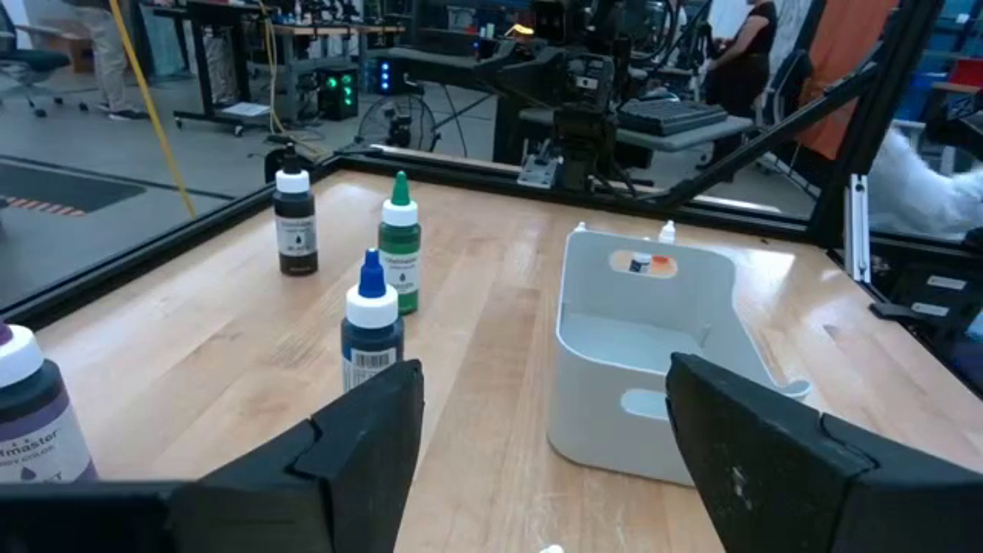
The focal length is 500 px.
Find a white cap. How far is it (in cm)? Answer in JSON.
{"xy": [22, 358], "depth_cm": 20.3}
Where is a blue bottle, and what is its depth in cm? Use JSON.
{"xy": [374, 323], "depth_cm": 26.4}
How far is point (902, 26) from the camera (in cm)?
57.4
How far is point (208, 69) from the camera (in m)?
3.729
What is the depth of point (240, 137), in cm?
376.9
